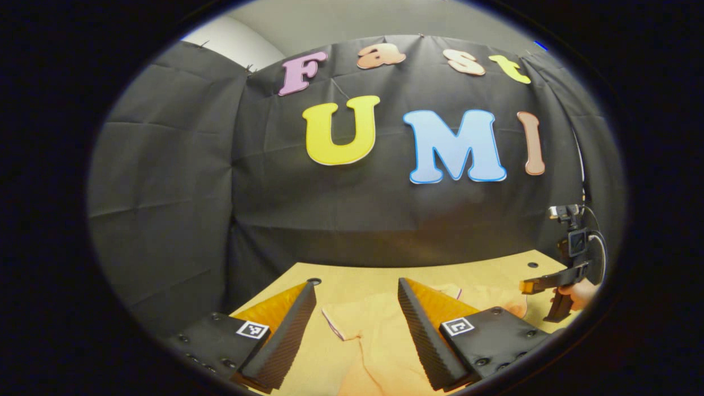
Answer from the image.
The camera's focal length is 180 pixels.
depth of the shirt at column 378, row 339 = 29 centimetres
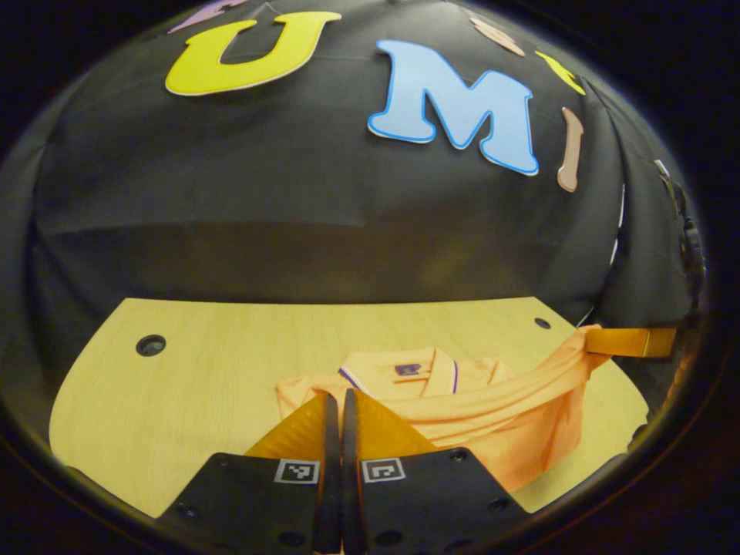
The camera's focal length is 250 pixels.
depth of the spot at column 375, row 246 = 46 centimetres
